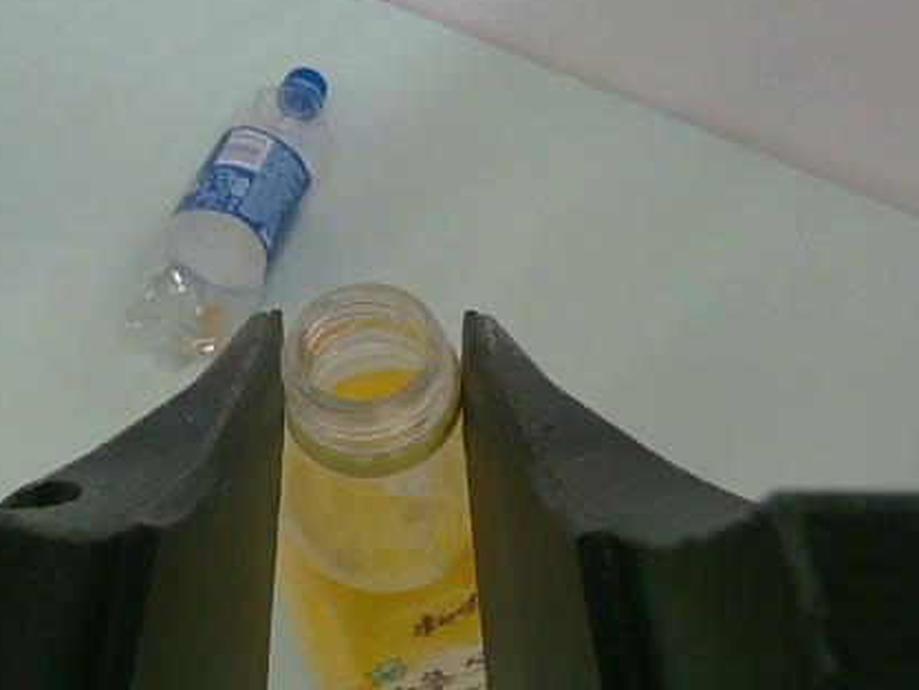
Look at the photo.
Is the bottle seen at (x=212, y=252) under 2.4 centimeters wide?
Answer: nope
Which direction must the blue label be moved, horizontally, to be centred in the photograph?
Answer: right
